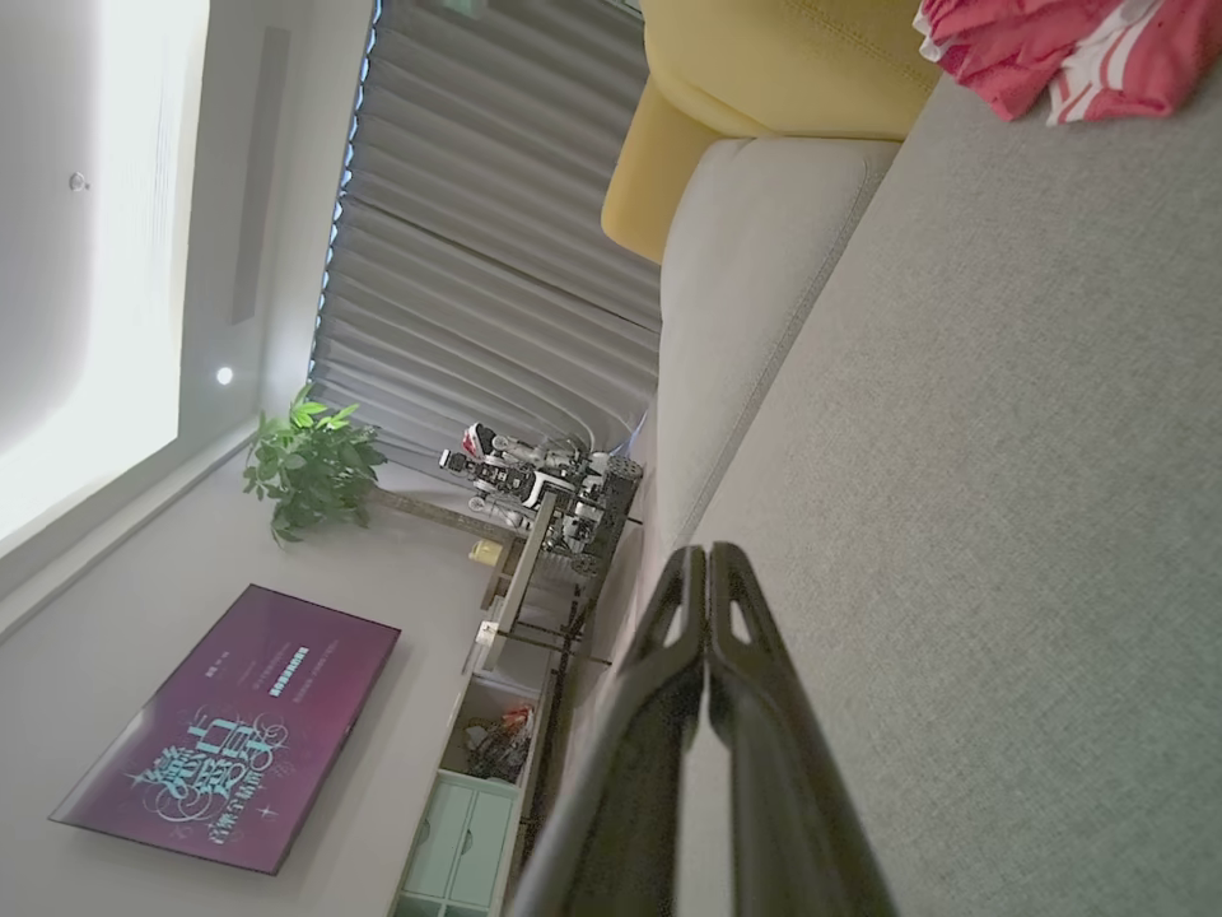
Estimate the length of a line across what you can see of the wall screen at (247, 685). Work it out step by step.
Real span ≈ 108.5 cm
Edges: (163, 848), (293, 597)
Span in pixels = sqrt((293 - 163)^2 + (848 - 597)^2) = 283 px
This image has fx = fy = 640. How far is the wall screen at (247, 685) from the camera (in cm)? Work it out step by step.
Distance = focal length * real span / span in pixels = 640 * 108.5 / 283 = 245.4 cm
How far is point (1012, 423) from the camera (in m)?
0.219
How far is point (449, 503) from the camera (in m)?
3.738
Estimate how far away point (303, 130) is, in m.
3.241
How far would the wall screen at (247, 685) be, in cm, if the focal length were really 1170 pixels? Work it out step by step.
Distance = focal length * real span / span in pixels = 1170 * 108.5 / 283 = 448.6 cm
